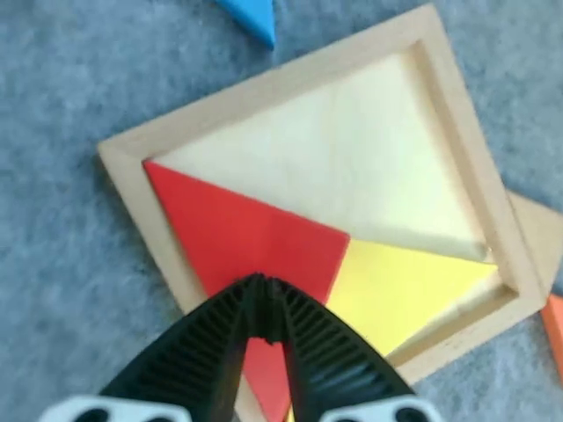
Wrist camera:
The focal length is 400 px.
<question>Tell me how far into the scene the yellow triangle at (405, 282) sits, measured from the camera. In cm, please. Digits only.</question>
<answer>13.9</answer>
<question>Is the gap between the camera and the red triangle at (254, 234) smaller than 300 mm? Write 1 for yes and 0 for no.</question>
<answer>1</answer>
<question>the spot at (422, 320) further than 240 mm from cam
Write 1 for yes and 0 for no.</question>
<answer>0</answer>
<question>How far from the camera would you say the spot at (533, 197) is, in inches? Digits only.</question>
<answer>6.3</answer>
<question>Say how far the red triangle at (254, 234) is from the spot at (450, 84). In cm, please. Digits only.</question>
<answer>8.7</answer>
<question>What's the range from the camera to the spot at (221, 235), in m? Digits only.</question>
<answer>0.125</answer>
